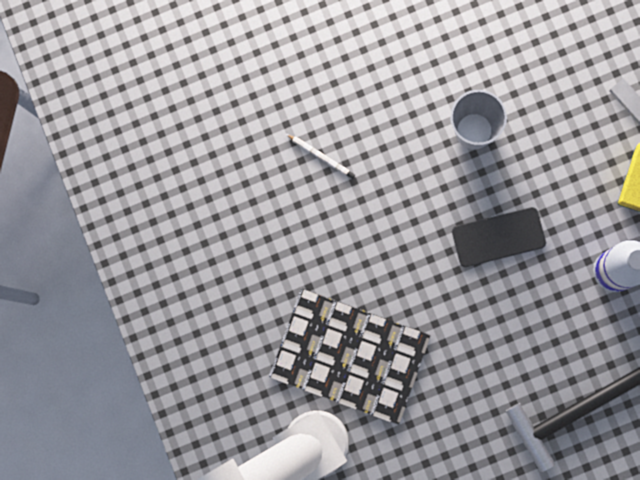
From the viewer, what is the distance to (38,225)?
2642 mm

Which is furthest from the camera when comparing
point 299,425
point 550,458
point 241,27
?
point 241,27

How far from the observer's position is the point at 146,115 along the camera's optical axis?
1.98m

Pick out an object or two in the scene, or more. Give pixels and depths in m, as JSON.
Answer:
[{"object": "phone", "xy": [498, 237], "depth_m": 1.911}, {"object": "hammer", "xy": [565, 417], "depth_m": 1.854}]

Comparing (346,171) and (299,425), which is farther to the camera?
(346,171)

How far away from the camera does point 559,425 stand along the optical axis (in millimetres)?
1855

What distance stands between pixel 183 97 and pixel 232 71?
94mm

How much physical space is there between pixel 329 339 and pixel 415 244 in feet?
0.69

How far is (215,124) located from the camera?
1.97 m

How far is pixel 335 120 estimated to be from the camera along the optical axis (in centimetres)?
196.0

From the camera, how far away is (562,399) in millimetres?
1883

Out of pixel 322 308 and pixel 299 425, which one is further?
pixel 322 308

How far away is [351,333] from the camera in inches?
75.12

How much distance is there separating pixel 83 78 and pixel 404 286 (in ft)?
2.14

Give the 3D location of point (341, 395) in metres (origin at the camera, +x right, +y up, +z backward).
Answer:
(0.035, -0.253, -1.898)

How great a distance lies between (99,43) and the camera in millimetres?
2002

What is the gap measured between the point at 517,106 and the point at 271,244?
18.47 inches

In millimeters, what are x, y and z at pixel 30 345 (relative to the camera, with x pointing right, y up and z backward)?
(-647, -236, -2612)
